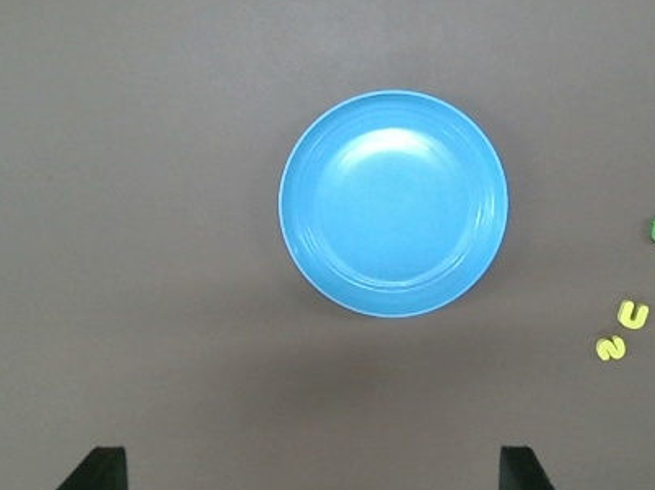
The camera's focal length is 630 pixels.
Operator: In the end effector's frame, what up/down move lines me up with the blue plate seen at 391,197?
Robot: 49 mm up
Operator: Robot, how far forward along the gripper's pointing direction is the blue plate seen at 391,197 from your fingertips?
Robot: 404 mm
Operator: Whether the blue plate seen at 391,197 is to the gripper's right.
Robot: yes
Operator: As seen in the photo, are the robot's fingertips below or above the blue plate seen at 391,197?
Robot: below
